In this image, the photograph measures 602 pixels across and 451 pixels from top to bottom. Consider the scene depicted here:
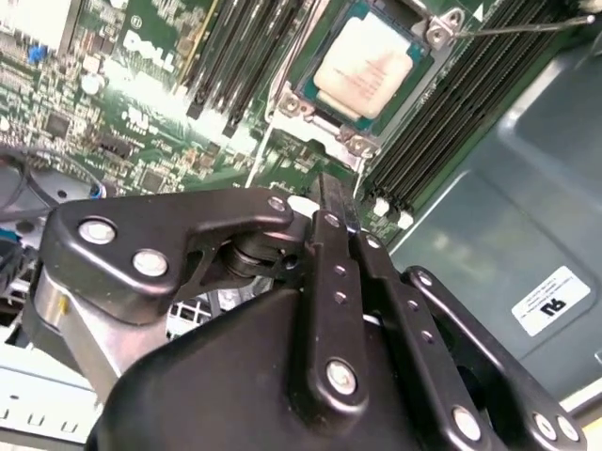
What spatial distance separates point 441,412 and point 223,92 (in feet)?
0.61

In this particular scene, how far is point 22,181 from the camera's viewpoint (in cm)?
21.8

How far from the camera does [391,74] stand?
7.87 inches

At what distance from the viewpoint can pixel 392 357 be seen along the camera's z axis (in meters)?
0.08

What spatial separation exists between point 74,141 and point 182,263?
185mm

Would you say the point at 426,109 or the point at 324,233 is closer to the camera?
the point at 324,233

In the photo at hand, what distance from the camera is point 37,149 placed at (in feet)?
0.71

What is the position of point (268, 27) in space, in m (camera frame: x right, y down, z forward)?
(-0.016, -0.099, 0.188)

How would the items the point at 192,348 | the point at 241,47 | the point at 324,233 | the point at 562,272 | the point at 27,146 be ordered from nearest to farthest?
the point at 192,348, the point at 324,233, the point at 562,272, the point at 241,47, the point at 27,146

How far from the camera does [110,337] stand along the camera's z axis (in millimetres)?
65

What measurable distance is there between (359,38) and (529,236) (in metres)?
0.13

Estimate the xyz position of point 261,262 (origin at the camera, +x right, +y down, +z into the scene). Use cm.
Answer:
(-1.1, 1.2, 11.2)

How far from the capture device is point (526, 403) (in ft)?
0.28

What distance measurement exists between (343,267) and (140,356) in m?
0.05

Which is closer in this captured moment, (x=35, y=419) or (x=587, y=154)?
(x=587, y=154)

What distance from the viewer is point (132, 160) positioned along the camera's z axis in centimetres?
22.4

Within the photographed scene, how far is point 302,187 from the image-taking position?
0.795 ft

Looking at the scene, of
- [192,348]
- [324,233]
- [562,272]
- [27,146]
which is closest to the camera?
[192,348]

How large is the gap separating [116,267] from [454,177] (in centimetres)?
22.3

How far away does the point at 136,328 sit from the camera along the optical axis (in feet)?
0.23

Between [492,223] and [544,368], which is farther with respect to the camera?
[492,223]

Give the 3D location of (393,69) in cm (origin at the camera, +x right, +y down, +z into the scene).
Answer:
(5.0, -8.3, 19.8)

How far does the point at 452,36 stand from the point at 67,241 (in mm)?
206
